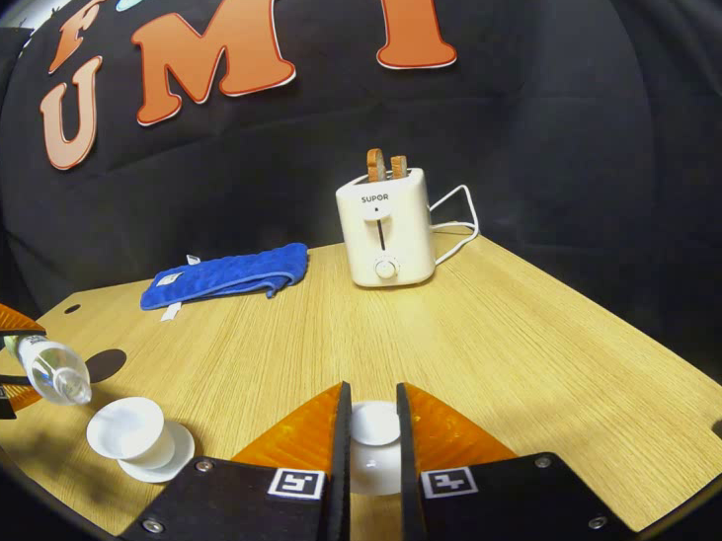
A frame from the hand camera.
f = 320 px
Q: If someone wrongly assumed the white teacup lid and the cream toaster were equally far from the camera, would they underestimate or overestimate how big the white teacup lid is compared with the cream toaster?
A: overestimate
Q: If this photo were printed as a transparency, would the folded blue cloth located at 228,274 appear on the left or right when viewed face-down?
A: right
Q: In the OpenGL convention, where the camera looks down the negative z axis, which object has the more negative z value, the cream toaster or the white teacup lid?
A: the cream toaster
